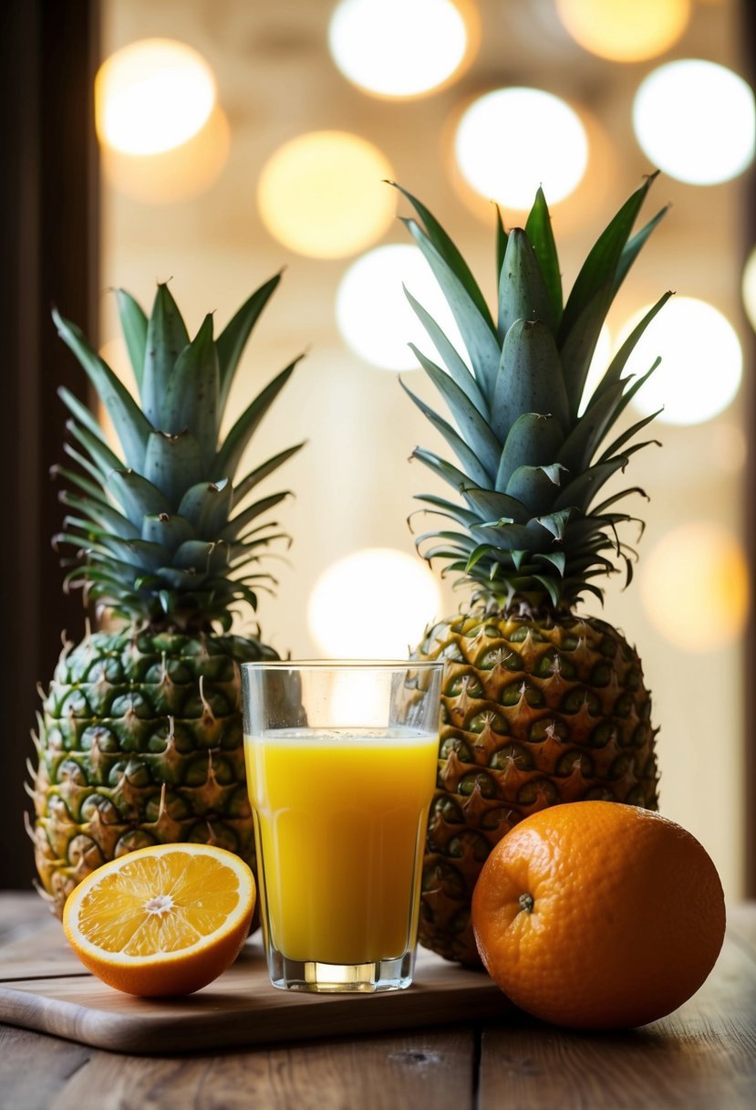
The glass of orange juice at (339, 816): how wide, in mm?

65

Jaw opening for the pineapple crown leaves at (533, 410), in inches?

3.9

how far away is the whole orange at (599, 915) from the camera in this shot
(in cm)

62.1

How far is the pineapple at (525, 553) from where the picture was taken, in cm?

71.9

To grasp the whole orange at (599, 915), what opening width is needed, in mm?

89

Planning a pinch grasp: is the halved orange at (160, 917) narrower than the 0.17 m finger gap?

yes

